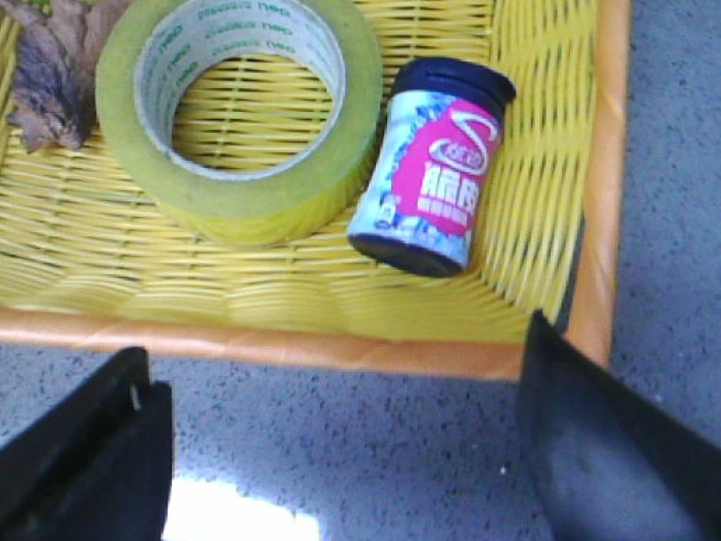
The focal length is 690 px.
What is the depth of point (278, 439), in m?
0.281
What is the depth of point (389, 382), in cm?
28.6
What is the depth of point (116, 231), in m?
0.301
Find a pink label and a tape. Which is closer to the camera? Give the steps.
Pink label: pixel (440, 174), depth ≈ 25.8 cm
Tape: pixel (227, 9), depth ≈ 28.9 cm
Depths: 25.8 < 28.9
Answer: pink label
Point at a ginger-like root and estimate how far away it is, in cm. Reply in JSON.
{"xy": [59, 44], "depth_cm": 28.9}
